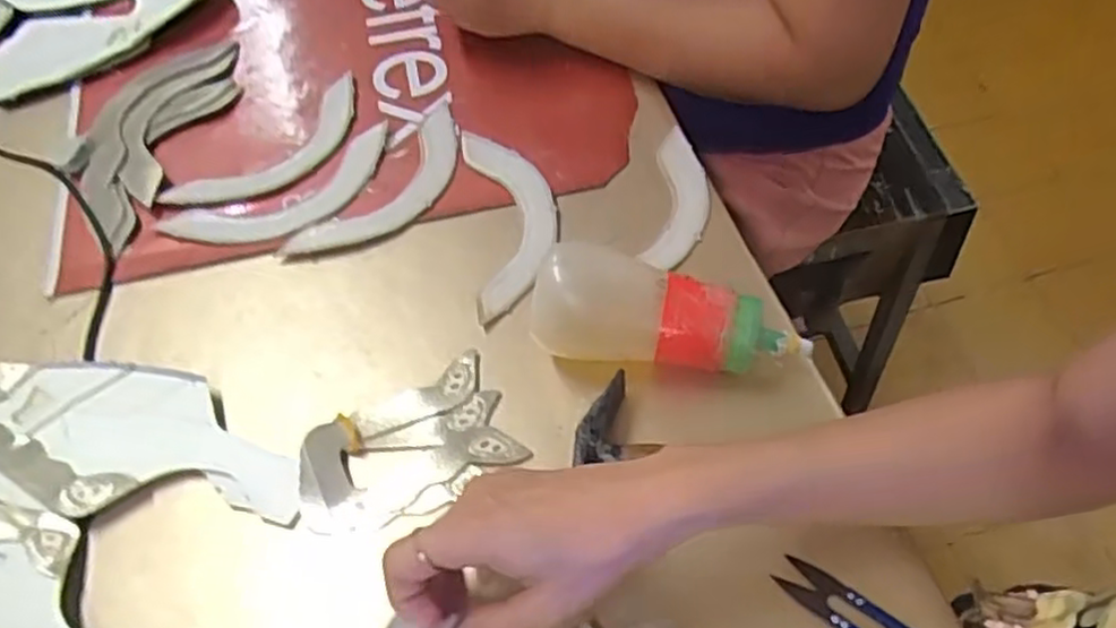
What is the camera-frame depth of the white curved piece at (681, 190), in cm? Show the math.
Edges: (680, 126), (654, 267)
True size parallel to the image plane ≈ 9.7 cm
Apparent size = √((680 - 654)² + (267 - 126)²) = 143 px
Focal length ≈ 800 px
Distance = focal length · true size / apparent size = 800 · 9.7 / 143 = 54.3 cm
